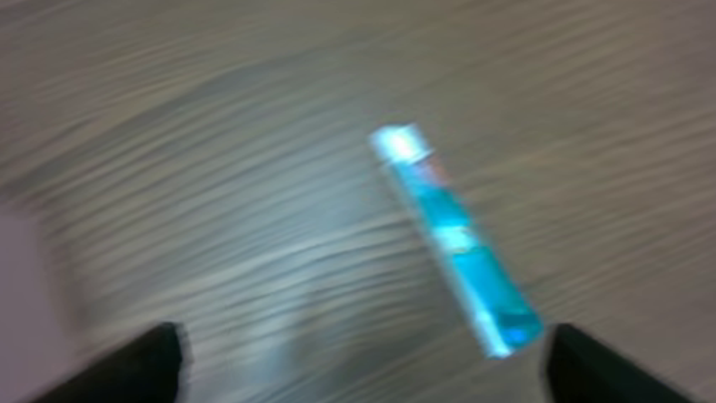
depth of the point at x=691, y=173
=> Maybe 29.7 centimeters.
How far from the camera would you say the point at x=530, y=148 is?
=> Estimated at 29.5 centimeters.
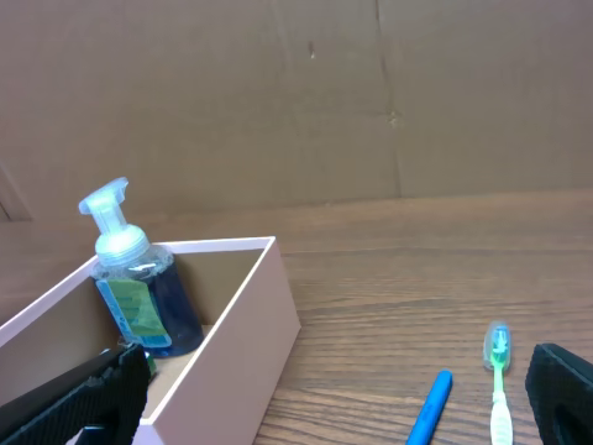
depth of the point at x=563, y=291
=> Maybe 35.4 centimeters.
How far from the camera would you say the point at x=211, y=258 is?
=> Estimated at 39.0 centimeters.
